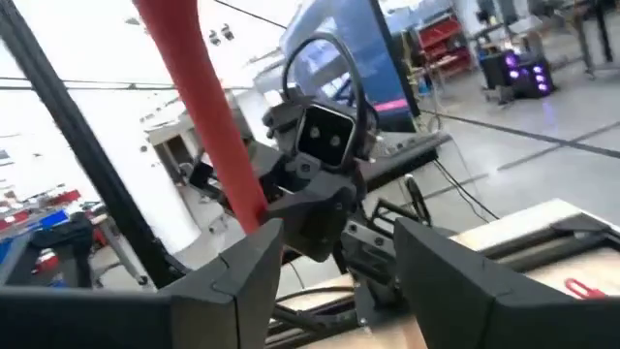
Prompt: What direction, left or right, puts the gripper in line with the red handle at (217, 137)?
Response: Left.

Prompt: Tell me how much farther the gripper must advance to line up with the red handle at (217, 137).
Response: About 0.052 m.

